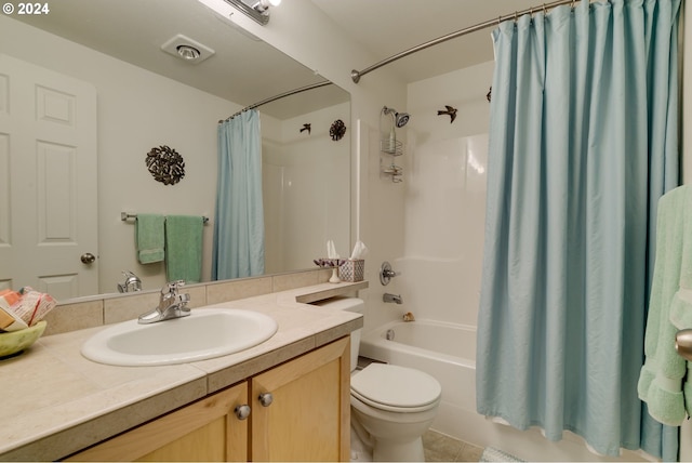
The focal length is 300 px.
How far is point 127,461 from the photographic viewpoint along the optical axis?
1.62 feet

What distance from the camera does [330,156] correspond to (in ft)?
6.17

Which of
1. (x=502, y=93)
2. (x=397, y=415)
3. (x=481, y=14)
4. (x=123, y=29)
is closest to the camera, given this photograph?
(x=123, y=29)

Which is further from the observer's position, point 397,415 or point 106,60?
point 397,415

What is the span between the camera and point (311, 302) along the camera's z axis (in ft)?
4.76

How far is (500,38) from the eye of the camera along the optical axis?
4.94ft

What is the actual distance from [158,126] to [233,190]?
0.35 m

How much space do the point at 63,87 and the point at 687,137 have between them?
203cm

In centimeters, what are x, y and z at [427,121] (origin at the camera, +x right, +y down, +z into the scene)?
(68, -92, 255)

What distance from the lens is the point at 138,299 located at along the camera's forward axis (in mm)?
979

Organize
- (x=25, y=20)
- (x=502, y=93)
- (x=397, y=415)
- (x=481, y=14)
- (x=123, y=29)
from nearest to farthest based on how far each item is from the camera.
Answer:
(x=25, y=20) < (x=123, y=29) < (x=397, y=415) < (x=502, y=93) < (x=481, y=14)

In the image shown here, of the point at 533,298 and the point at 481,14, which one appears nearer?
the point at 533,298

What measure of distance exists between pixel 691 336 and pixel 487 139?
6.51ft

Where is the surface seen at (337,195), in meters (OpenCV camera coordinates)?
(-0.05, -0.23, 1.91)

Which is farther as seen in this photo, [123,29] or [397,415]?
[397,415]

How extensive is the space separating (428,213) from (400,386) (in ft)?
4.88

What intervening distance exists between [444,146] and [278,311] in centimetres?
197

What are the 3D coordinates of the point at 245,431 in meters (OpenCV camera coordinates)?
(-0.22, 0.44, 0.67)

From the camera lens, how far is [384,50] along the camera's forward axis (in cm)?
214

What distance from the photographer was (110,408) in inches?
18.4

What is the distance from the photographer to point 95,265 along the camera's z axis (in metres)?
0.93

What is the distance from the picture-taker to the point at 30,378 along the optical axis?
565 mm

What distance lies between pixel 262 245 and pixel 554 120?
1.45 m
